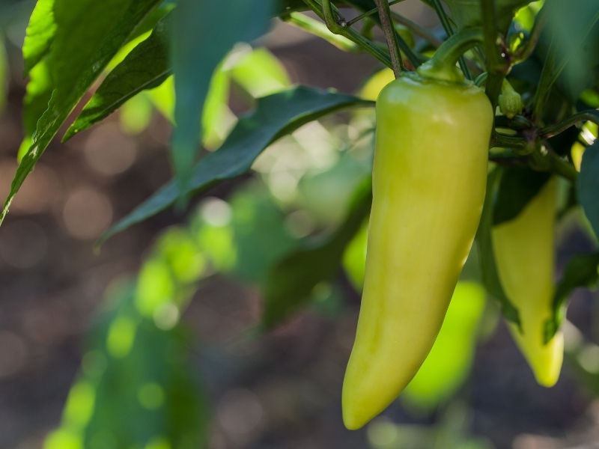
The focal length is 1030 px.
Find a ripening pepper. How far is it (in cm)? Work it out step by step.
Location: (417, 227)
Opposite edges: (357, 428), (456, 57)
Size in the image = √((456 − 357)² + (428 − 57)²) = 384 px
Real size ≈ 12.2 cm
Depth = focal length × real size ÷ size in the image = 1030 × 12.2 ÷ 384 = 32.7 cm
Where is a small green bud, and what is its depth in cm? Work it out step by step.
Location: (510, 101)
Opposite edges: (505, 81), (513, 117)
Size in the image = √((513 − 505)² + (117 − 81)²) = 37 px
Real size ≈ 1.3 cm
Depth = focal length × real size ÷ size in the image = 1030 × 1.3 ÷ 37 = 36.2 cm
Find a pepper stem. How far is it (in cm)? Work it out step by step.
Location: (451, 56)
Opposite edges: (430, 77), (479, 27)
Size in the image = √((479 − 430)² + (77 − 27)²) = 70 px
Real size ≈ 2.2 cm
Depth = focal length × real size ÷ size in the image = 1030 × 2.2 ÷ 70 = 32.4 cm
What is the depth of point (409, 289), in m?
0.333
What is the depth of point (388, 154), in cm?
32.5
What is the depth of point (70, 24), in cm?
35.4
